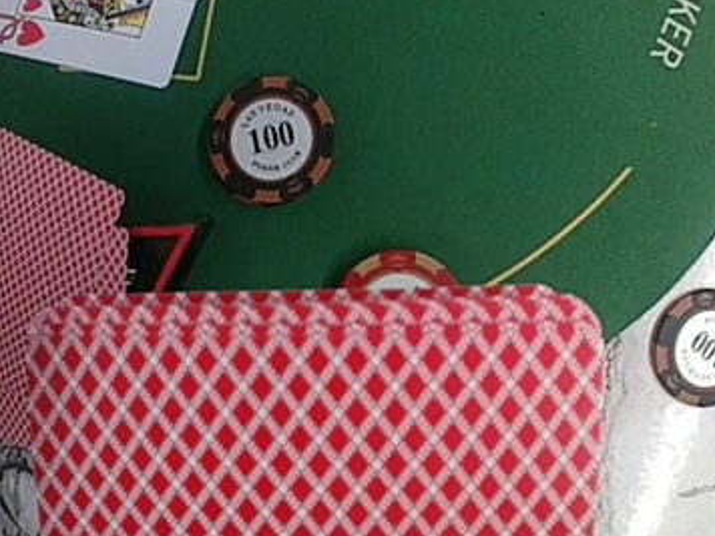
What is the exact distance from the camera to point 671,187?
20.6cm

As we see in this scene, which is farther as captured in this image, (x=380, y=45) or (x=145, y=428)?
(x=380, y=45)

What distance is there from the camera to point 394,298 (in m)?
0.07

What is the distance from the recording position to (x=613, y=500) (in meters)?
0.21

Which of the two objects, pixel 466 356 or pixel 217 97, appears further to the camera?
pixel 217 97

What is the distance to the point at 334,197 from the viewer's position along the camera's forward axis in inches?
8.45

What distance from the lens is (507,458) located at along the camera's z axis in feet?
0.22

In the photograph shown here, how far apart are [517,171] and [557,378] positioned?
15.3 centimetres

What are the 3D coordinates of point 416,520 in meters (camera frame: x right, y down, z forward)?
(0.006, 0.026, 0.066)

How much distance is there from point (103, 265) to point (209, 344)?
0.510ft

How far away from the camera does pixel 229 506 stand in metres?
0.07

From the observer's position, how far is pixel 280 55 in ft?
0.70

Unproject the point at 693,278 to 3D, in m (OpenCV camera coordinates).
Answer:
(0.113, 0.003, 0.208)

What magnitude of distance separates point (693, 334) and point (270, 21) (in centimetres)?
17.5

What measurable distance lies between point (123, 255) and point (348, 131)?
8.2 centimetres

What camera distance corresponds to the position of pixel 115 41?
21.8cm

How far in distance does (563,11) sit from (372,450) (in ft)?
0.61

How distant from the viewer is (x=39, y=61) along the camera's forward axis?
221 millimetres

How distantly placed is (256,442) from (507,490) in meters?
0.03

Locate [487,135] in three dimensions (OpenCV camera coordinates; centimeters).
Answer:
(4.1, -4.2, 21.0)
